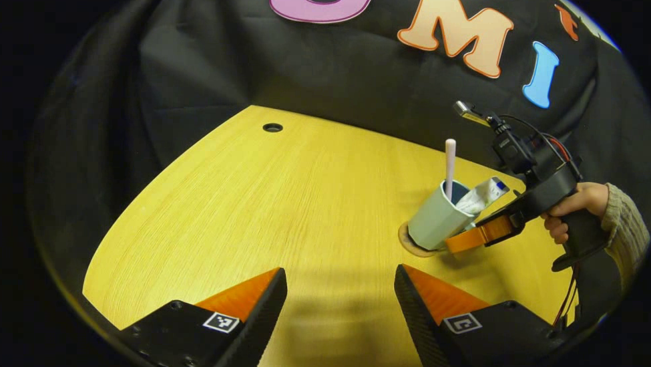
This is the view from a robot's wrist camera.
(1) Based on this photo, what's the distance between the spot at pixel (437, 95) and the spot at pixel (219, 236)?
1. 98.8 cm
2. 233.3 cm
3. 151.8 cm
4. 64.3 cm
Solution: 4. 64.3 cm
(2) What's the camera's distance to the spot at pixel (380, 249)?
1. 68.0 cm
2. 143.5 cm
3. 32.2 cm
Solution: 3. 32.2 cm
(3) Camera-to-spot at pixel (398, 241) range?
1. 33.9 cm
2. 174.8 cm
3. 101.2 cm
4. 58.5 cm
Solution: 1. 33.9 cm
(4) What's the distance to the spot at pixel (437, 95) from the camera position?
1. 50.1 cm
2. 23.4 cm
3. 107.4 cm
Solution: 1. 50.1 cm
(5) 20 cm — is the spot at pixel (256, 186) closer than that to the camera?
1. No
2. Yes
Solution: 1. No
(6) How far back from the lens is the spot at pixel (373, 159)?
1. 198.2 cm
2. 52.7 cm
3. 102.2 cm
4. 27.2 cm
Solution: 2. 52.7 cm
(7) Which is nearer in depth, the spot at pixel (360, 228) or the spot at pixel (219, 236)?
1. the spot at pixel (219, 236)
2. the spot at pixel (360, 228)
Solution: 1. the spot at pixel (219, 236)
